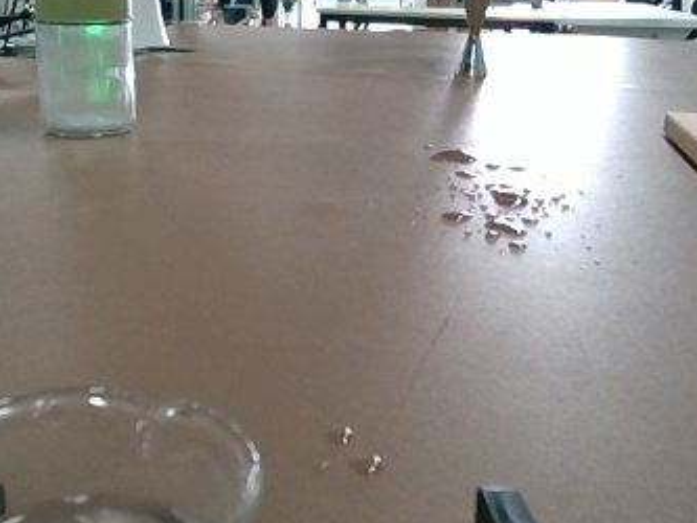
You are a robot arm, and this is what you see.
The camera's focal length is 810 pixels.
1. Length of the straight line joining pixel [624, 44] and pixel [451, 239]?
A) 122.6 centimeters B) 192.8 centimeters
A
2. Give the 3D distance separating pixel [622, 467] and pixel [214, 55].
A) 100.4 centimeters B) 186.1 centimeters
A
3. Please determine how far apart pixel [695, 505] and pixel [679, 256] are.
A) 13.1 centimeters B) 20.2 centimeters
B
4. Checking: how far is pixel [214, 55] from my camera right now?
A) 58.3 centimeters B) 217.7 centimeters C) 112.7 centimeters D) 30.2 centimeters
C
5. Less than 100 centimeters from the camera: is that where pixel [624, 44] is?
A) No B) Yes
A
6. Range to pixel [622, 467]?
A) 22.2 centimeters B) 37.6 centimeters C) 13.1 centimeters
A
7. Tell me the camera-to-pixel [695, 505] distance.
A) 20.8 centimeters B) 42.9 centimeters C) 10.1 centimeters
A
